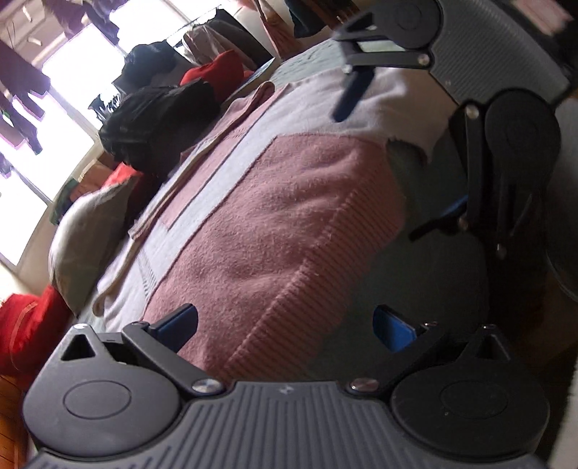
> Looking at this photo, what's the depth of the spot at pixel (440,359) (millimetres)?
The depth is 76 millimetres.
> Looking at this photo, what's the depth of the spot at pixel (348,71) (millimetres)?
The depth is 156 millimetres.
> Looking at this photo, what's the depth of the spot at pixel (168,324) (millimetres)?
The depth is 105 millimetres.
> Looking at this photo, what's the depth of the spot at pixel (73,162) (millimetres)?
The depth is 1871 millimetres.
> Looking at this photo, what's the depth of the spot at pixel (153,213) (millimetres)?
The depth is 403 millimetres.
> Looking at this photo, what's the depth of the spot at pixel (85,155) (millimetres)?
The depth is 1889 millimetres.
